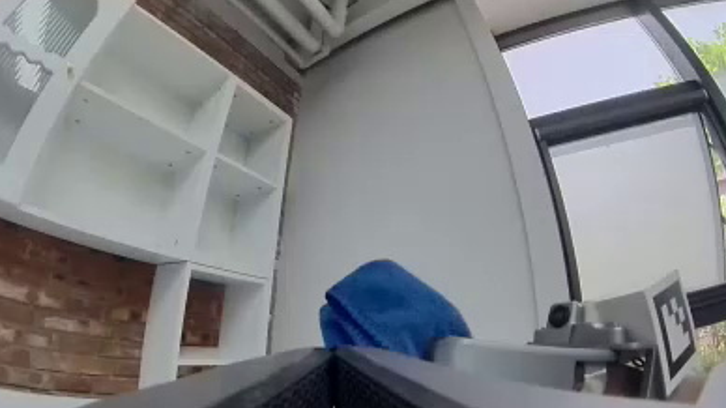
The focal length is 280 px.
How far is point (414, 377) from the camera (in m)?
0.083
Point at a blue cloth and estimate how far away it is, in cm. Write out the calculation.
Pixel: (380, 307)
Edges: (325, 299), (461, 317)
Size in pixels = sqrt((461 - 325)^2 + (317 - 299)^2) = 137 px
True size: about 7.5 cm
Distance from the camera = focal length * true size / size in pixels = 280 * 7.5 / 137 = 15.3 cm
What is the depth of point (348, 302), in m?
0.147
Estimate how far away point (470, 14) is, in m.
1.188
